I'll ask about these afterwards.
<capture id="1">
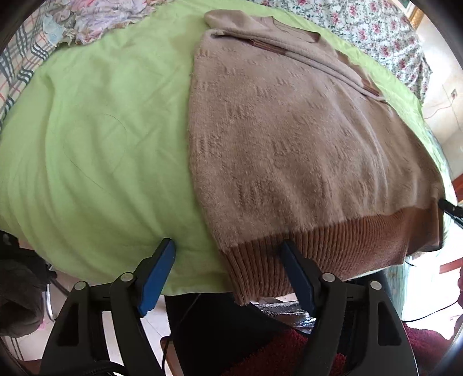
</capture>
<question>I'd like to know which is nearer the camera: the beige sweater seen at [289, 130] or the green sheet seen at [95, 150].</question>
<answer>green sheet</answer>
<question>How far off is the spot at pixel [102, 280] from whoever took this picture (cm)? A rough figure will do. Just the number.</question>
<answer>10</answer>
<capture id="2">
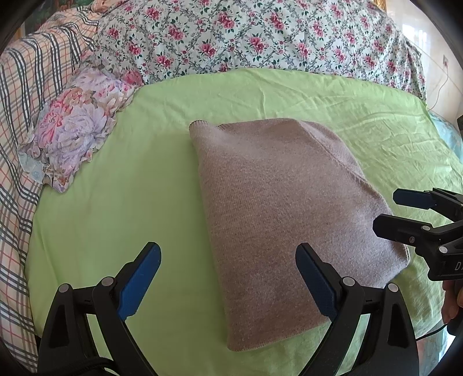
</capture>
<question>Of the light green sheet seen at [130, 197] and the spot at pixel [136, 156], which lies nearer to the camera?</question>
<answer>light green sheet seen at [130, 197]</answer>
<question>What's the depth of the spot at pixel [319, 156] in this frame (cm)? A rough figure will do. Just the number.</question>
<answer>22</answer>
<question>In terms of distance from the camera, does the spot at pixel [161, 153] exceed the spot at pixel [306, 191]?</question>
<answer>Yes</answer>
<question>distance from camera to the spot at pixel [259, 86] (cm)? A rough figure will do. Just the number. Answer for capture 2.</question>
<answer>41</answer>
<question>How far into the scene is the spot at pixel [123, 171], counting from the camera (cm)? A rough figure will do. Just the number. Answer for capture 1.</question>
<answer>12</answer>
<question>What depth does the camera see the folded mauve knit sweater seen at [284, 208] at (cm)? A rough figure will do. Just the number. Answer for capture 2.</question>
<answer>16</answer>
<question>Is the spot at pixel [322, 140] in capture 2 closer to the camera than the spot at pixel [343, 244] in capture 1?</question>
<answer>No</answer>
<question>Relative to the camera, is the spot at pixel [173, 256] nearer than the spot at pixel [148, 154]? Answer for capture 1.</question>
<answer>Yes</answer>
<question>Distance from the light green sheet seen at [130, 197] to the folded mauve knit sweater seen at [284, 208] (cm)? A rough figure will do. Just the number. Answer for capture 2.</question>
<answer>24</answer>
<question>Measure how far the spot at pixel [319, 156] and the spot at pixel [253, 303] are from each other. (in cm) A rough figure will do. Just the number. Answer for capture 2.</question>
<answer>20</answer>
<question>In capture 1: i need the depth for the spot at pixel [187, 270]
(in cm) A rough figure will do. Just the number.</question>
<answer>11</answer>
